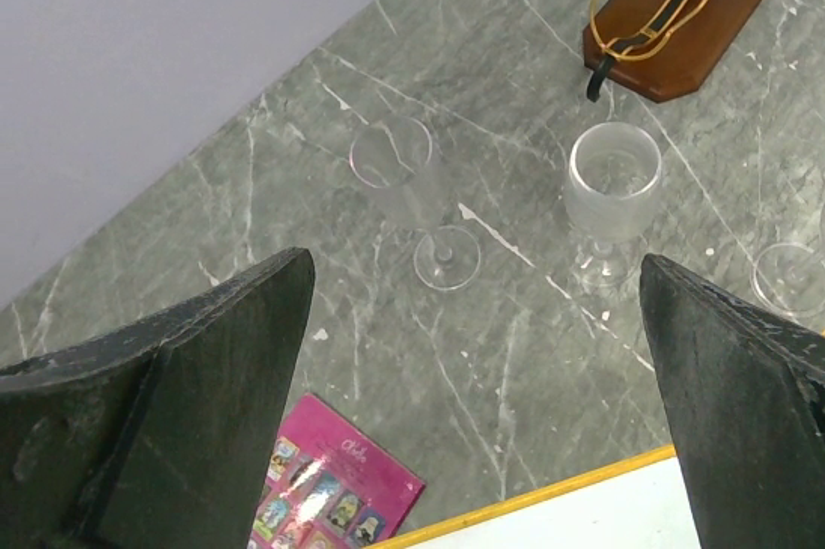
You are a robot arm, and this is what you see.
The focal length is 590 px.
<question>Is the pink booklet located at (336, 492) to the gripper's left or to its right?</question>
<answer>left</answer>
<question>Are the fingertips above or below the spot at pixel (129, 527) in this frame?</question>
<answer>Above.</answer>
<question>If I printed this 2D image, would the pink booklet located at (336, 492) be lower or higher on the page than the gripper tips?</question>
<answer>Lower.</answer>
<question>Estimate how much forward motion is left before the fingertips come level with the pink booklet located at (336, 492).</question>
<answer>Approximately 1.5 in.</answer>
